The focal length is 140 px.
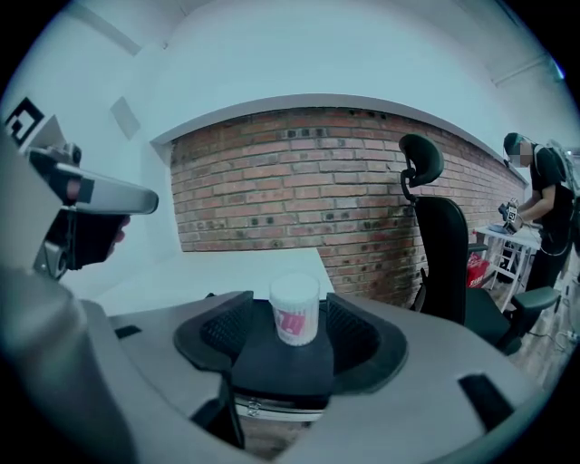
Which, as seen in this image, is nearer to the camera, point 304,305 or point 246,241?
point 304,305

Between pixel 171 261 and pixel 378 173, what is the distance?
1150 mm

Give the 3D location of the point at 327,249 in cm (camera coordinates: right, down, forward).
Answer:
(18.9, 11.7, 66.9)

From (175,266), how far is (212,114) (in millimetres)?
713

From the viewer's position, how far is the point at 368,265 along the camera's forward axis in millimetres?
674

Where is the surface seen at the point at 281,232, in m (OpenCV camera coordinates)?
(-0.042, 0.030, 0.666)

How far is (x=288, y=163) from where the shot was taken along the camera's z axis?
2.006 ft

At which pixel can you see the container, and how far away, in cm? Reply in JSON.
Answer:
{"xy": [294, 313], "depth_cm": 12.9}

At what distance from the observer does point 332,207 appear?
635 mm

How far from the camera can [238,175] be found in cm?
63.1

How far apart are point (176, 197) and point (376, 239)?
1149 mm

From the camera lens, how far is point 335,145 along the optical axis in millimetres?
585

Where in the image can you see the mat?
(282, 363)

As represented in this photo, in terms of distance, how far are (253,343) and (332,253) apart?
592mm

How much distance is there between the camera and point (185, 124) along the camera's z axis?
18.28 inches

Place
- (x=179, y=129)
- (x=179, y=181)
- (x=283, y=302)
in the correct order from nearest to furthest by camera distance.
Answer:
(x=283, y=302) < (x=179, y=129) < (x=179, y=181)

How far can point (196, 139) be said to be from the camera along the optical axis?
0.603 meters

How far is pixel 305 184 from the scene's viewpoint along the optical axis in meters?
0.624

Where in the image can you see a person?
(548, 209)

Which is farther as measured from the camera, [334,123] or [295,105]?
[334,123]
